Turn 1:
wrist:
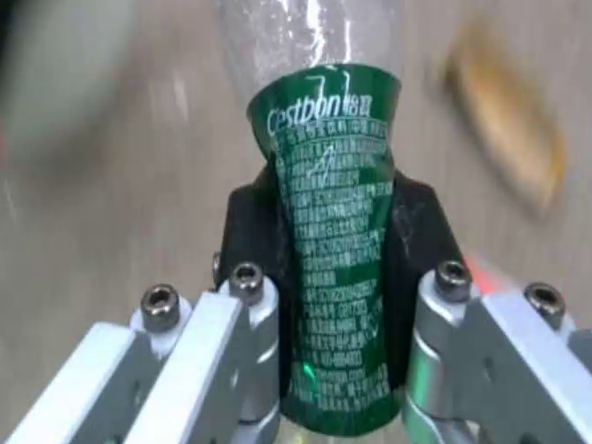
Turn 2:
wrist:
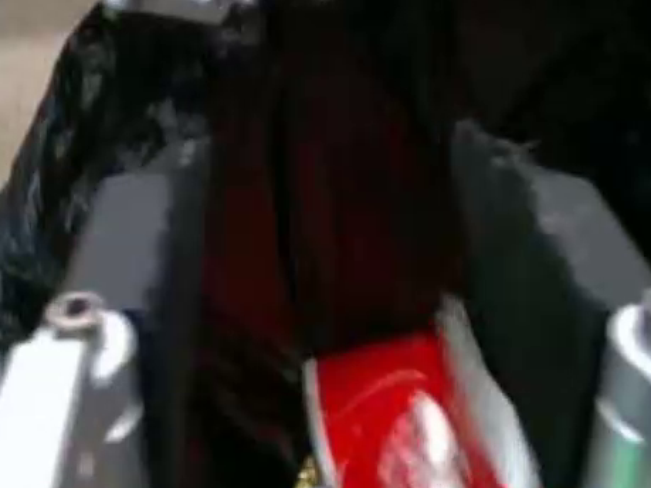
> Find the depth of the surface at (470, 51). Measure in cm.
About 27.2 centimeters
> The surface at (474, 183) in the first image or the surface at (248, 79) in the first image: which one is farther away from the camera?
The surface at (474, 183) in the first image
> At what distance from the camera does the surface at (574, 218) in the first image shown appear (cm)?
About 48.8 centimeters
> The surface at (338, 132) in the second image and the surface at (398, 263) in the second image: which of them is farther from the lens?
The surface at (398, 263) in the second image
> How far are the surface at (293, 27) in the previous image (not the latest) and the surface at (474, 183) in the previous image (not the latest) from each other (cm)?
About 43.7 centimeters
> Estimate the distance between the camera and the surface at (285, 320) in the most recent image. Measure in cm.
About 36.1 centimeters
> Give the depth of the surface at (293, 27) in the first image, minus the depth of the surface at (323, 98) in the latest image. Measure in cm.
-18.0 centimeters
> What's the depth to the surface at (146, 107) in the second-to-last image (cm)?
About 52.0 centimeters
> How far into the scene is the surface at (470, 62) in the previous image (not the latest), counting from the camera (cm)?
About 49.9 centimeters
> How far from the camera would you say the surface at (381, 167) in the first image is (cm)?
About 11.1 centimeters
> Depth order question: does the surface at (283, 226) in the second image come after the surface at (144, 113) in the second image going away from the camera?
Yes
